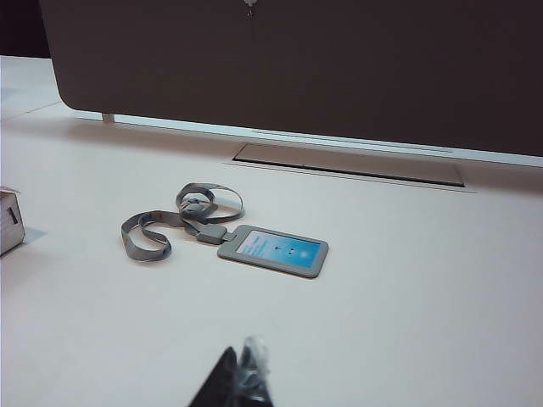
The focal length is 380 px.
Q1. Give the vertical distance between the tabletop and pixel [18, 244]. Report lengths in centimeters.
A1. 0.0

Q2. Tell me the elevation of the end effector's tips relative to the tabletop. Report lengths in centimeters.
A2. 16.1

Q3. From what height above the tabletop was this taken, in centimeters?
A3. 23.8

